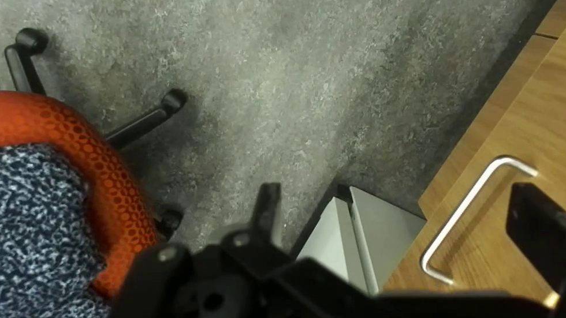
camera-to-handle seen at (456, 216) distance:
12 in.
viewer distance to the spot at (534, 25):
38 in.
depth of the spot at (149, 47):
41 in.
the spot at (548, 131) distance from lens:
11 in.
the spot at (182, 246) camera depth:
5 in.
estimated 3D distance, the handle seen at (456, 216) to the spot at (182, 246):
9 in.
